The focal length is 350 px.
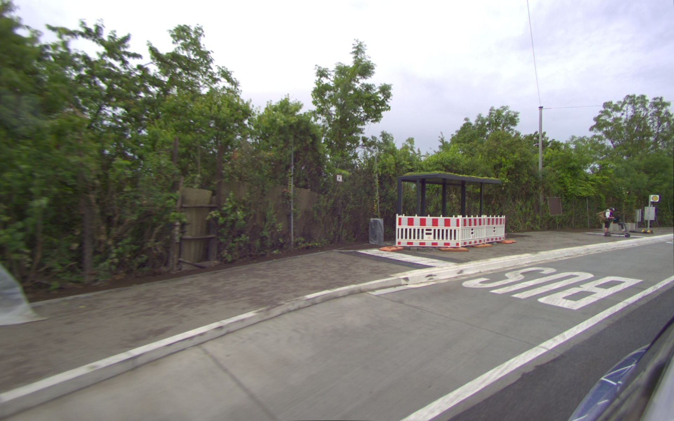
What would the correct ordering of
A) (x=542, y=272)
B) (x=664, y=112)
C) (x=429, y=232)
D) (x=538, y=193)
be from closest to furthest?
1. (x=542, y=272)
2. (x=429, y=232)
3. (x=538, y=193)
4. (x=664, y=112)

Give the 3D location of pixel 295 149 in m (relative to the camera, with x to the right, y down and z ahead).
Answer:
(-1.03, -1.51, 9.66)

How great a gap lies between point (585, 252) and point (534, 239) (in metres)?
3.00

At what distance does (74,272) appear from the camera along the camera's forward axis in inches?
234

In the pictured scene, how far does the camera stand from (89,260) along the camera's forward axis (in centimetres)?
553

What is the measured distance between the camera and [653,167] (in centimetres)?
3495

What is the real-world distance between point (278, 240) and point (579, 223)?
2616 cm

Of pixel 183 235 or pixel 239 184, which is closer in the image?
pixel 183 235

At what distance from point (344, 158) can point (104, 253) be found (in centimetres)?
1038

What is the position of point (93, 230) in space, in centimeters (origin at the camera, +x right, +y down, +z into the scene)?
(-382, 37, 556)

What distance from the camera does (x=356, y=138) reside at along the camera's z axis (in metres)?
15.0

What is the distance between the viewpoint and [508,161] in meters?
21.0

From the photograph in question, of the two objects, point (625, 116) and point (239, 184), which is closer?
point (239, 184)

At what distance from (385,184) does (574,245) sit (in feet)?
24.6

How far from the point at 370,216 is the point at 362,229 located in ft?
2.25

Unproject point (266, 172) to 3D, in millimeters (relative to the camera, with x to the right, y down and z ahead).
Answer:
(-1661, -826, 8812)

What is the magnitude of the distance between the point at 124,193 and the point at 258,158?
310 centimetres

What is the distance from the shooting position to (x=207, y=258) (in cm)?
774

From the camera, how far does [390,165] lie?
1417cm

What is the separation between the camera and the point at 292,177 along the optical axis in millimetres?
9723

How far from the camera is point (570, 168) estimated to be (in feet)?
83.5

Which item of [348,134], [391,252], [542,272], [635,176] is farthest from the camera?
[635,176]

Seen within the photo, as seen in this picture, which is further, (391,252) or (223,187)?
(391,252)
